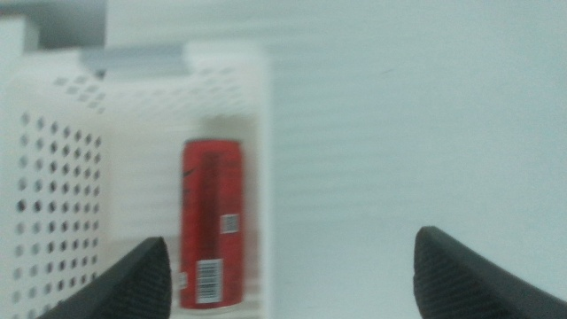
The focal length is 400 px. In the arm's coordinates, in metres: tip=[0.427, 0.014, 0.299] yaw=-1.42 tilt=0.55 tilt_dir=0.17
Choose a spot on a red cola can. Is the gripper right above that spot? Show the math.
Red cola can: at (213, 234)
Spot straight below the gripper: (295, 244)
Offset right in the image ~ -0.062 m
Offset up in the image ~ 0.010 m
Image right, in the arm's axes = (cos(yaw), sin(yaw)) = (cos(-1.42), sin(-1.42)) = (0.150, -0.989)
Image up, in the arm's axes = (-sin(yaw), cos(yaw)) = (0.989, 0.150)
Move = offset right * image right + offset up * image up = -0.062 * (0.150, -0.989) + 0.010 * (0.989, 0.150) = (0.001, 0.063) m
Target = tip + move = (0.427, 0.014) + (0.001, 0.063) = (0.428, 0.077) m
Distance to move = sqrt(0.001**2 + 0.063**2) = 0.063 m
Lined up (within 0.02 m)? 0.063 >= 0.02, so no
